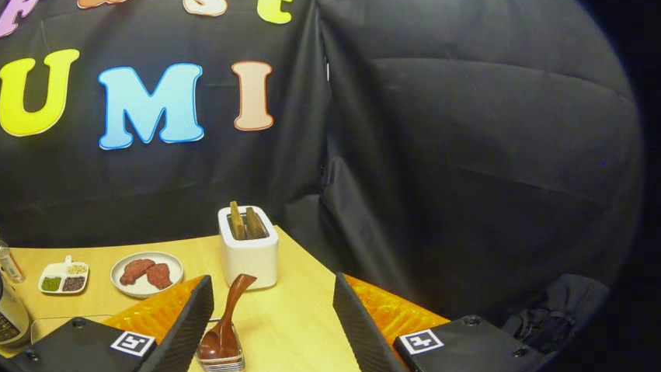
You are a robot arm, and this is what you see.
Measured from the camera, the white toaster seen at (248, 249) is 48.7 cm away.
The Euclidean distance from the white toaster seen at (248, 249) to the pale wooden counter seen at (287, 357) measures 26.8 cm.
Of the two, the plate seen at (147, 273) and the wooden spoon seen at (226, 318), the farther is the plate.
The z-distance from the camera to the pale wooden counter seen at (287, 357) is 34.3 cm.
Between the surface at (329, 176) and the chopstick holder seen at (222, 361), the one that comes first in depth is the chopstick holder seen at (222, 361).
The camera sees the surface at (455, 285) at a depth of 75.6 cm.
